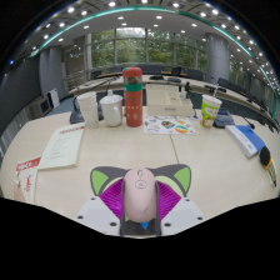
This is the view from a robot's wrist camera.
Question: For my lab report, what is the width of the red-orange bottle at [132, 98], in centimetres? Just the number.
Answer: 6.0

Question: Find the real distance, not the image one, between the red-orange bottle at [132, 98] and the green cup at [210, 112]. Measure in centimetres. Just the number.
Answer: 29.7

